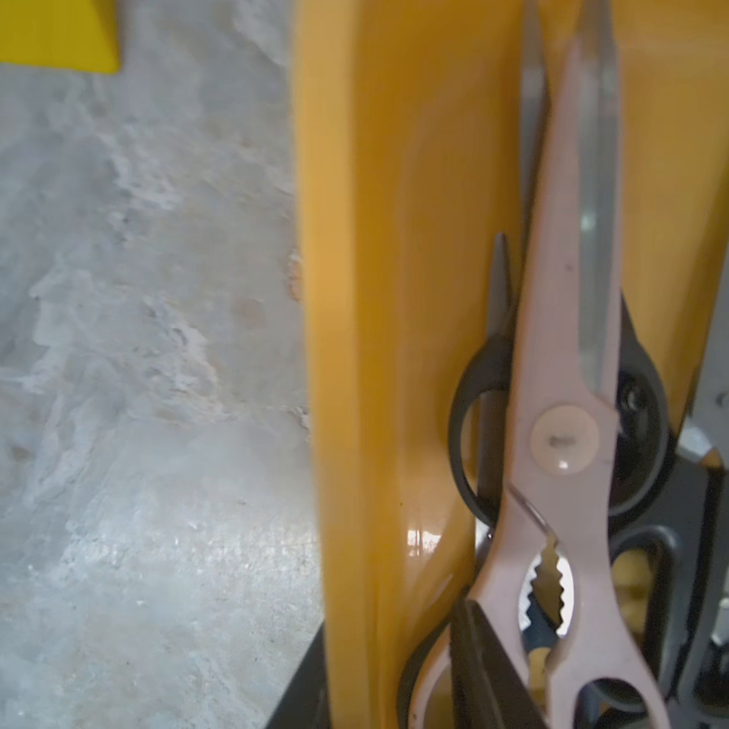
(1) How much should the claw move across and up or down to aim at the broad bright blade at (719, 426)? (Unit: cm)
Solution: 8.8 to the right, then 2.4 up
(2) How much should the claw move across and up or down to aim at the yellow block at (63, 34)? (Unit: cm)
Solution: 7.6 to the left, then 11.1 up
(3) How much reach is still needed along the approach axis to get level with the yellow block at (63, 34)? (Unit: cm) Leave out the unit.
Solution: 4.7
